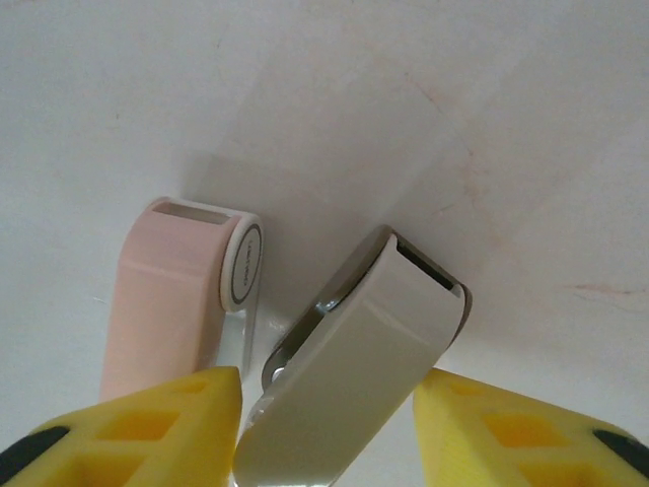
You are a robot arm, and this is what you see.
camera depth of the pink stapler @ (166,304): 0.087 m
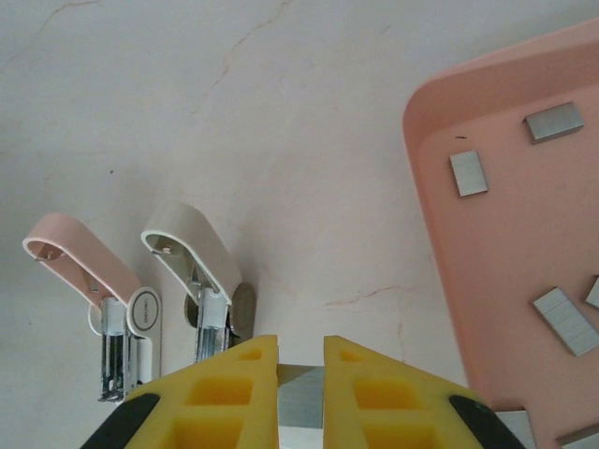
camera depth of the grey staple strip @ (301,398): 0.094 m
